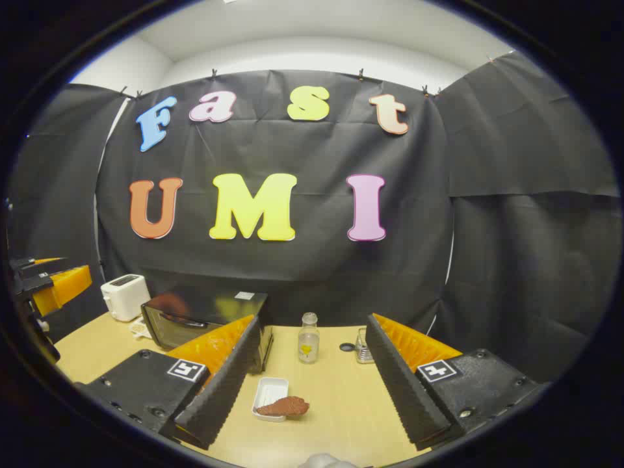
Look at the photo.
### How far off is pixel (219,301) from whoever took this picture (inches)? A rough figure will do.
20 in

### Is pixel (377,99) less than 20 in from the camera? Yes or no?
no

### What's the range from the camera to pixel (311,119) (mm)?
804 mm

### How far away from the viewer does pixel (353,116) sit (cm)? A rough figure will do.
81 cm

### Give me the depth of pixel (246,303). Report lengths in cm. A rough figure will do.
52 cm

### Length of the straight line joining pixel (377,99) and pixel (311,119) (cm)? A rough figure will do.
38 cm

